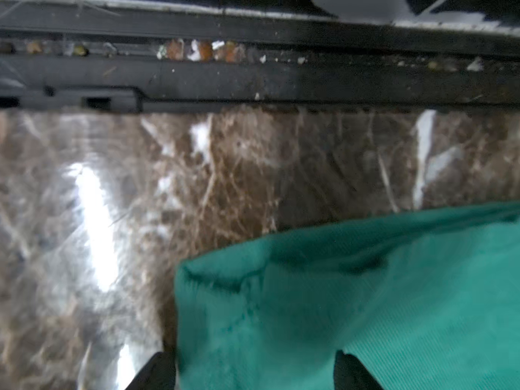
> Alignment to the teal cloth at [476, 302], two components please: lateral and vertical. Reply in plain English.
0.093 m to the right and 0.009 m up to line up with the teal cloth.
